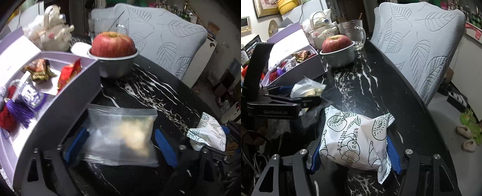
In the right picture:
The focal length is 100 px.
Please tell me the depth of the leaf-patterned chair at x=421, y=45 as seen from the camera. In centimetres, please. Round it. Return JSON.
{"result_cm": 26}
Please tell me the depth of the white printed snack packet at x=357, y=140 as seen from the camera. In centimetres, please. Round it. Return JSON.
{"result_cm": 8}
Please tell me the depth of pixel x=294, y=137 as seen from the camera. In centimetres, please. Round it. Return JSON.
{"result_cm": 14}
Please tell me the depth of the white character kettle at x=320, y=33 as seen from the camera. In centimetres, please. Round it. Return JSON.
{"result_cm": 35}
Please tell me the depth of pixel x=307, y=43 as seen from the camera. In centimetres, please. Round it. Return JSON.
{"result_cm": 36}
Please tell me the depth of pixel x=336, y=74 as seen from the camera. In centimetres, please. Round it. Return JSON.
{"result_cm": 25}
